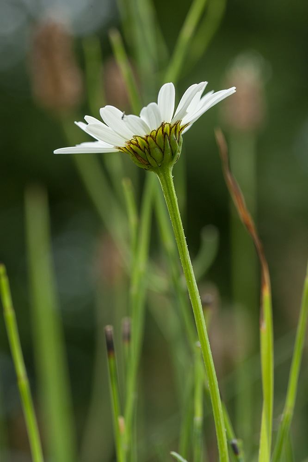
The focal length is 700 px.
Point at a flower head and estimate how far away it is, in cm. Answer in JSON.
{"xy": [148, 127], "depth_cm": 16.9}
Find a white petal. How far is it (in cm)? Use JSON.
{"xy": [87, 148], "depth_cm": 16.2}
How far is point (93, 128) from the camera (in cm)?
16.5
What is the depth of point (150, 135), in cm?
17.0
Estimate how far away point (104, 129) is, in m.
0.167
